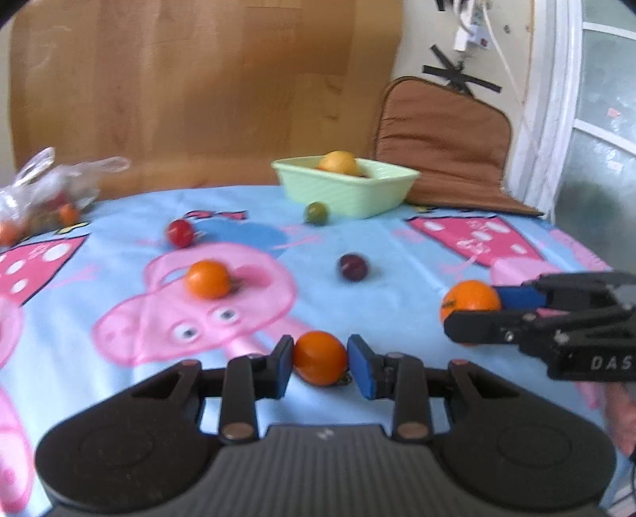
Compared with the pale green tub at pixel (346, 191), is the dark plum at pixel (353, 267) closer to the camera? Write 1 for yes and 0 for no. 1
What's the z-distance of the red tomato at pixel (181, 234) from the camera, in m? Depth: 0.258 metres.
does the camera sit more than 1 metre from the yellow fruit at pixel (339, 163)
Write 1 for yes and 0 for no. 0
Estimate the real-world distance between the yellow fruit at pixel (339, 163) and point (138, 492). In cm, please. Straight line: 45.3 centimetres.
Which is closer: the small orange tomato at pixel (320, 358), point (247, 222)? The small orange tomato at pixel (320, 358) is in front.
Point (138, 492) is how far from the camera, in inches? About 1.3 inches from the camera.
